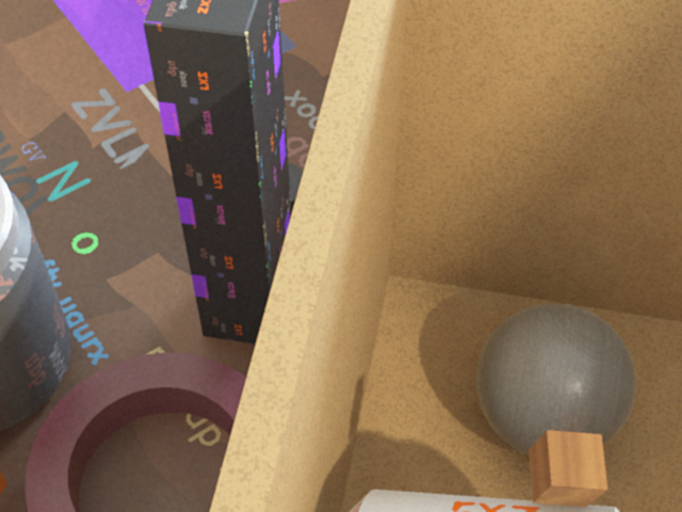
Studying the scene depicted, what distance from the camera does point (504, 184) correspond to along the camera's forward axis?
0.47 m

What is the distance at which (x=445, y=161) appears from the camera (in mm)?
467

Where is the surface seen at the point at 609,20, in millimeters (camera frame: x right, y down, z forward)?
(95, -83, 391)

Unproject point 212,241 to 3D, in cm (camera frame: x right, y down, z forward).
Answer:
(-5.4, -0.6, 45.9)

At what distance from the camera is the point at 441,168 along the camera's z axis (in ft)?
1.54

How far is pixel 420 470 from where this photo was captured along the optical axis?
0.48 m

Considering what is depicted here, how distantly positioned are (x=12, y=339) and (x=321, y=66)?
263 millimetres

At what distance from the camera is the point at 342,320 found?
1.144ft

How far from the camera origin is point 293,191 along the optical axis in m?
0.55

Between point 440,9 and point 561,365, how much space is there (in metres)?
0.15

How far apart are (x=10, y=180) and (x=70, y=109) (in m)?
0.06

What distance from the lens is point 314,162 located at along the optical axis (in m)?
0.30

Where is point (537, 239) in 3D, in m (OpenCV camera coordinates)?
(0.089, -0.007, 0.498)

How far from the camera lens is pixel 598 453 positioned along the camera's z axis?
327mm

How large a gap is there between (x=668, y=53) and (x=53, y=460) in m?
0.29

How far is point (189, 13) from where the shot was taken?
366 mm

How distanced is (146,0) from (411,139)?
0.28 meters
